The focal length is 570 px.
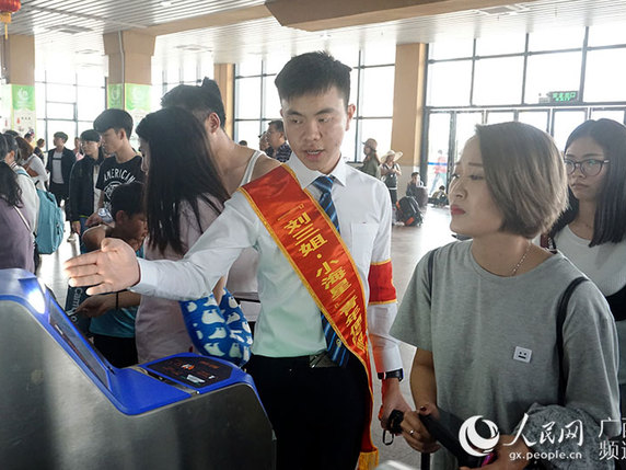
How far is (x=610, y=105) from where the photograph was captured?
414 inches

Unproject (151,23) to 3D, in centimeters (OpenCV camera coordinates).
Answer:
(-291, -380, 1028)

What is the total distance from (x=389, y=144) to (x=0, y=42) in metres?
8.62

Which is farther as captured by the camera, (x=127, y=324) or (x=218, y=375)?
(x=127, y=324)

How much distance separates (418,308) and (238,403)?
492mm

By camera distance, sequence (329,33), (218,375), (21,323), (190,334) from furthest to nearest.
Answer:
(329,33)
(190,334)
(218,375)
(21,323)

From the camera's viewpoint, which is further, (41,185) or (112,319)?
(41,185)

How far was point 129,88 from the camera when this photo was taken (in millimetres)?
10935

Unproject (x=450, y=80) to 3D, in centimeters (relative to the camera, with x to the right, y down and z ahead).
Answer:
(301, -339, 1269)

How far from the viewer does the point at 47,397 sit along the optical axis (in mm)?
786

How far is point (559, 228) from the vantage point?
197 cm

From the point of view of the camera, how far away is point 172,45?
41.2 feet

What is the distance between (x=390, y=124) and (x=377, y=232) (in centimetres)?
1275

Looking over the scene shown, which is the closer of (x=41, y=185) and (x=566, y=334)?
(x=566, y=334)

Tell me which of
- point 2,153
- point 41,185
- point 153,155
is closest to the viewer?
point 153,155

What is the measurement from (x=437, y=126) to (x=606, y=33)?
370 cm

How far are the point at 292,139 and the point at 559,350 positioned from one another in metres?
0.77

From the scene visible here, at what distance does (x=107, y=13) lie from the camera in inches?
372

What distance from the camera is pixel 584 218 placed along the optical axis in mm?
1909

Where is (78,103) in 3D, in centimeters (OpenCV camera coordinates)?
(-774, -433, 1877)

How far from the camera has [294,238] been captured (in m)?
1.35

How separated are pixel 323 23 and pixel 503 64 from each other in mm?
5185

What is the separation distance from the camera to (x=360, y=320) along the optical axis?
143 centimetres
